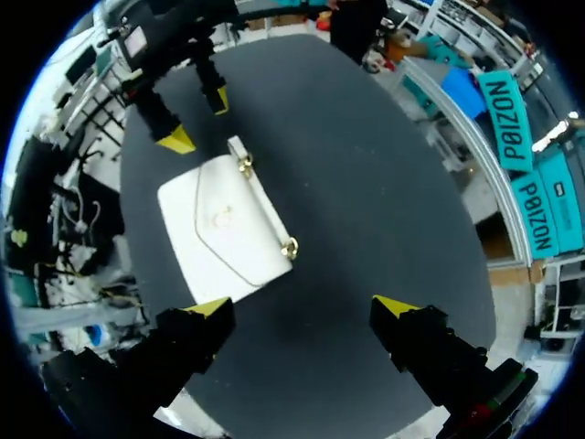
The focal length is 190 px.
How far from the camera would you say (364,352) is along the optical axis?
25.7 centimetres

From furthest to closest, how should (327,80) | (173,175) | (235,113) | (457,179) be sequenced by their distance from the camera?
(457,179)
(327,80)
(235,113)
(173,175)

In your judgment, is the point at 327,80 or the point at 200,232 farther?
the point at 327,80

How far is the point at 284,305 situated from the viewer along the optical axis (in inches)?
10.65

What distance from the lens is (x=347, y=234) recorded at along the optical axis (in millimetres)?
297

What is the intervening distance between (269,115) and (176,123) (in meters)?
0.243

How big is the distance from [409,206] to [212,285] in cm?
34.1

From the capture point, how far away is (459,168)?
2.561 ft

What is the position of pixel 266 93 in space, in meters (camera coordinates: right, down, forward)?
(-0.080, -0.298, 0.353)

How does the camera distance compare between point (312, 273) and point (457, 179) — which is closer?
point (312, 273)

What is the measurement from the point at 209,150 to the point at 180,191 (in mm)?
122

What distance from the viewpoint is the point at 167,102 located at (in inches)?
13.59

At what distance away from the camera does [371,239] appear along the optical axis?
0.976ft

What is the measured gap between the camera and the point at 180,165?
1.012 ft

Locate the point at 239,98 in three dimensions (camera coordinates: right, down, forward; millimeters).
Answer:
(-142, -289, 348)

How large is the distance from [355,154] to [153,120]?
317mm

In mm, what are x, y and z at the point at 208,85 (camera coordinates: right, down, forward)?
(-121, -184, 179)

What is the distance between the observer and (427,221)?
0.310m

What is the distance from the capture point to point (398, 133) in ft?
1.149

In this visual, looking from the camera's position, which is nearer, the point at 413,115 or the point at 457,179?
the point at 457,179

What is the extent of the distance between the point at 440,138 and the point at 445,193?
79.0cm

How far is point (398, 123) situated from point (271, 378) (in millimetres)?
565

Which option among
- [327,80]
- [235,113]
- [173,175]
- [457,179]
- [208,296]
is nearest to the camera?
[208,296]
